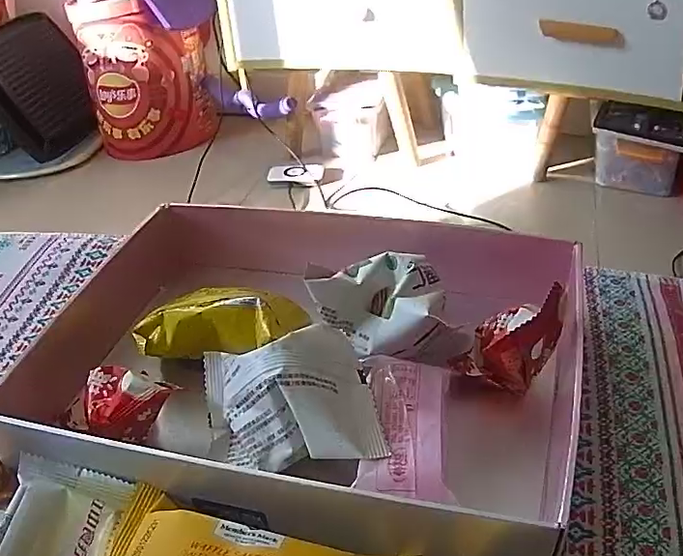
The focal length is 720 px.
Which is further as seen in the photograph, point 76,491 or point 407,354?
point 407,354

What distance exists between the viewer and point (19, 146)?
153.7cm

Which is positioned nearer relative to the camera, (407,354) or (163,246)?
(407,354)

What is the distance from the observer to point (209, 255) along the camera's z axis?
1.477ft

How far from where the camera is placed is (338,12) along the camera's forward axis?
1.152 metres

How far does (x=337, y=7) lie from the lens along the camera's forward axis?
3.761ft

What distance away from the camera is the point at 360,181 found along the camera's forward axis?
126.7 cm

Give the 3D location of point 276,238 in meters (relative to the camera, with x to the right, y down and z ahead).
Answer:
(-0.039, -0.024, 0.434)

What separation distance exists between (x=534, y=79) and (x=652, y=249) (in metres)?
0.327

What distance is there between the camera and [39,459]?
0.280 metres

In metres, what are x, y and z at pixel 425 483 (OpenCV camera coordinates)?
(0.033, 0.077, 0.266)

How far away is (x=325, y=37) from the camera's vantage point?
1.183m

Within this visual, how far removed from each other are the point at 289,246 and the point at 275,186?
0.848 metres

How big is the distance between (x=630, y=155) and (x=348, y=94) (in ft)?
1.671

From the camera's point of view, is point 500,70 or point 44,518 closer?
point 44,518

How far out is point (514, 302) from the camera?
0.405 m

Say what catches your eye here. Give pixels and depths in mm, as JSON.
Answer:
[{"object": "crumpled yellow foil bag", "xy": [214, 324], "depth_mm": 350}, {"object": "white printed sachet", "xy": [287, 396], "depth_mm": 283}, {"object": "shallow rectangular pink cardboard box", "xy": [572, 382], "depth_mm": 299}, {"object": "flat pale pink packet", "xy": [408, 440], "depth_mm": 283}]

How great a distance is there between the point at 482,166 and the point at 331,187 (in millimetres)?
282
